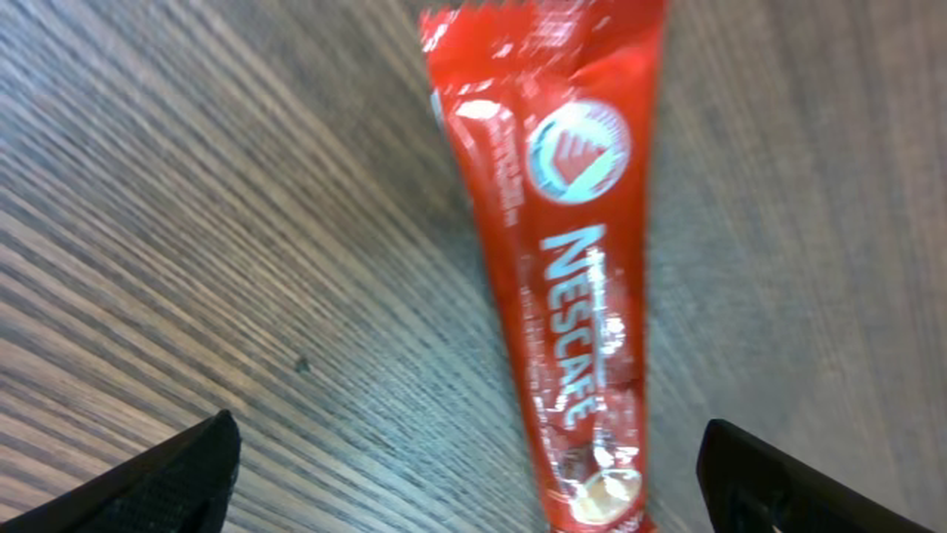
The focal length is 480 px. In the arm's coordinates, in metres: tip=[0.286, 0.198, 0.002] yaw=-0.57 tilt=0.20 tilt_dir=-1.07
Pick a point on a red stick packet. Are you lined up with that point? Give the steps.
Red stick packet: at (543, 65)
Spot straight below the gripper: (458, 394)
Gap right in the image: about 0.013 m
Gap up in the image: about 0.068 m
Image right, in the arm's axes = (cos(yaw), sin(yaw)) = (cos(-0.57), sin(-0.57)) = (0.842, -0.540)
Image up, in the arm's axes = (-sin(yaw), cos(yaw)) = (0.540, 0.842)
Move = gap right * image right + gap up * image up = 0.013 * (0.842, -0.540) + 0.068 * (0.540, 0.842) = (0.048, 0.050) m
Goal = tip + move = (0.286, 0.198) + (0.048, 0.050) = (0.334, 0.248) m
Length of the move = sqrt(0.048^2 + 0.050^2) = 0.069 m
Lined up (within 0.02 m)? 0.069 >= 0.02, so no
